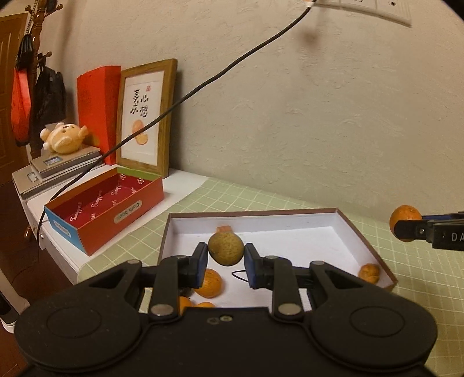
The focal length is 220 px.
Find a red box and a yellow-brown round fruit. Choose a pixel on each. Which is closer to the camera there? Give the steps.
Red box: at (99, 85), depth ≈ 59.2 cm
Yellow-brown round fruit: at (224, 245), depth ≈ 14.8 cm
Compare the depths: 14.8 < 59.2
Closer to the camera: yellow-brown round fruit
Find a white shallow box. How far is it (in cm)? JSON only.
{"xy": [302, 236], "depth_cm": 39.1}
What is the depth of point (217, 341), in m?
0.048
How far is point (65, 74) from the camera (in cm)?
85.5
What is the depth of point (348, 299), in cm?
6.0
